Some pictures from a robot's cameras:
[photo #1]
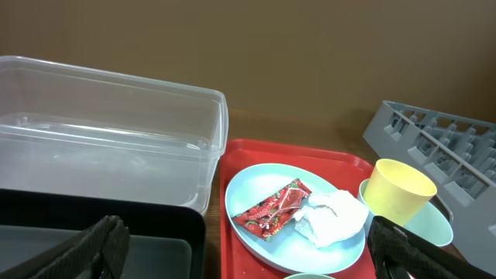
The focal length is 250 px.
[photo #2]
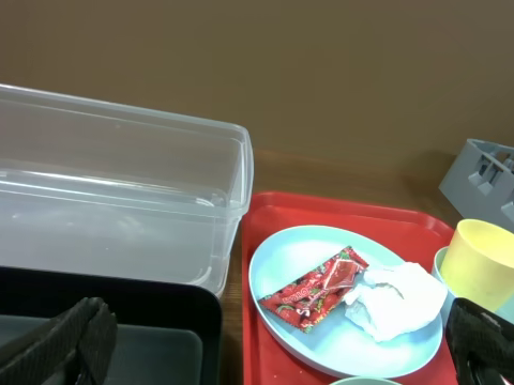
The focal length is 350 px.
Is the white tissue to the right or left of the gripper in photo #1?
right

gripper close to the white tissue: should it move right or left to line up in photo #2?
right

